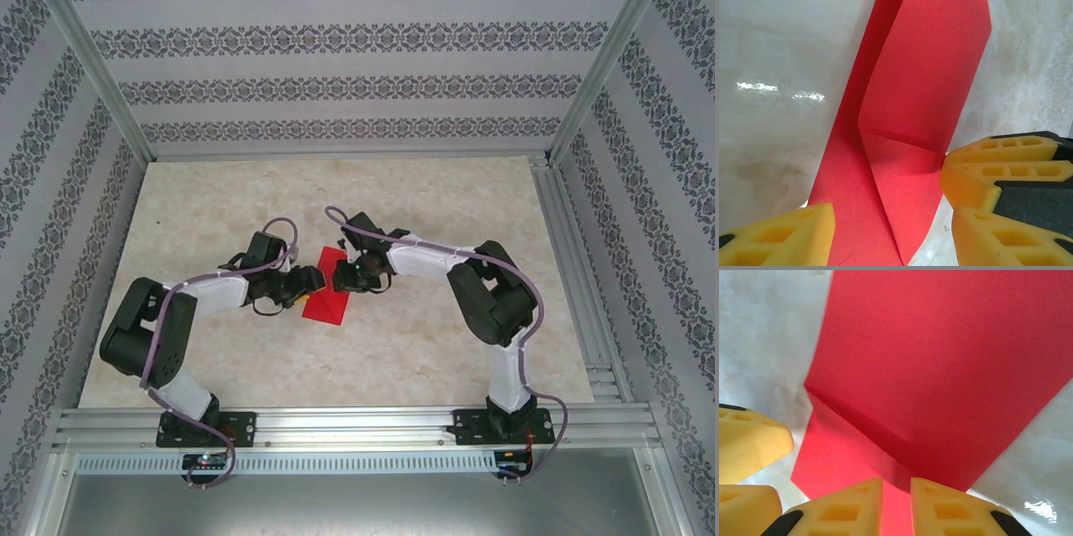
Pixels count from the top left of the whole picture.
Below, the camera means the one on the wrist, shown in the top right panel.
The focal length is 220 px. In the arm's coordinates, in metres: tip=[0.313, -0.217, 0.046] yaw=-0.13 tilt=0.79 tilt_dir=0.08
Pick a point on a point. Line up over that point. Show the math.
Point: pixel (907, 166)
Going straight down, the gripper lands at: (853, 187)
Error right in the picture ≈ 0.039 m
Error up in the picture ≈ 0.000 m
Picture right, in the arm's axes = (cos(yaw), sin(yaw)) = (cos(-0.13), sin(-0.13)) = (0.992, -0.130)
Picture up, in the arm's axes = (-sin(yaw), cos(yaw)) = (0.130, 0.992)
Move = error right × picture right + error up × picture up = 0.039 × (0.992, -0.130) + 0.000 × (0.130, 0.992) = (0.039, -0.005) m
New position = tip + move = (0.313, -0.217) + (0.039, -0.005) = (0.352, -0.222) m
Length of the move = √(0.039² + (-0.005)²) = 0.039 m
Lined up to begin with (within 0.02 m)? 0.039 ≥ 0.02, so no
